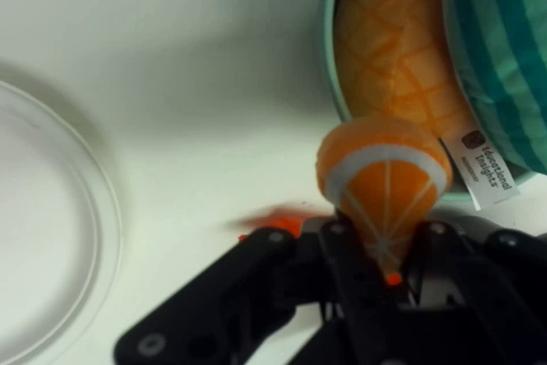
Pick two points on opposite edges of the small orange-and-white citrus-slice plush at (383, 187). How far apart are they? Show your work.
Physical size ≈ 4.0 cm
Endpoints: (346, 216), (440, 144)
Apparent size = √((440 - 346)² + (216 - 144)²) = 118 px
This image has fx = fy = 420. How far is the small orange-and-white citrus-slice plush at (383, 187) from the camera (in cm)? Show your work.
Distance from the camera = focal length × physical size / apparent size = 420 × 4.0 / 118 = 14.2 cm
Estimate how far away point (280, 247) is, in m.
0.116
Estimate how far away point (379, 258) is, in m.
0.137
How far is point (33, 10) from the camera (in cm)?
20.9
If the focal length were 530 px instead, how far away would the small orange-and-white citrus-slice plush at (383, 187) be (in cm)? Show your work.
Distance from the camera = focal length × physical size / apparent size = 530 × 4.0 / 118 = 18.0 cm
